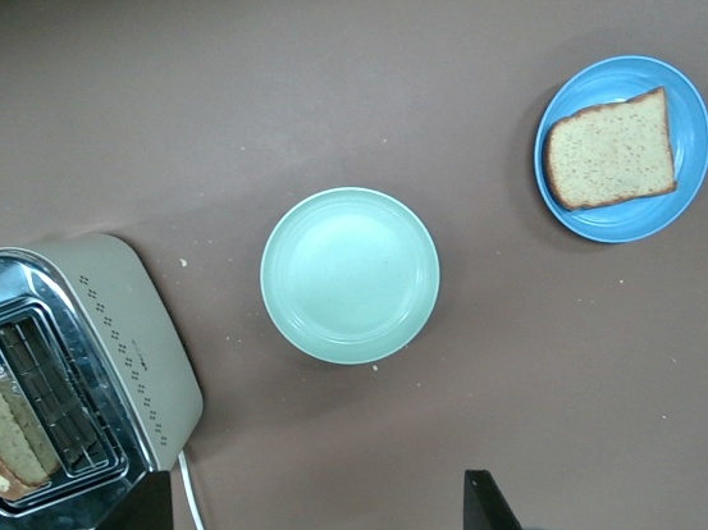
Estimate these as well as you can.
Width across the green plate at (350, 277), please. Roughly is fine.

8 inches

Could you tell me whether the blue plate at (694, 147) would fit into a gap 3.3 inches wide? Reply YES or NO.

NO

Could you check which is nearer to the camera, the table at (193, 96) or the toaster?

the toaster

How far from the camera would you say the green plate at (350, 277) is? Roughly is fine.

22 inches

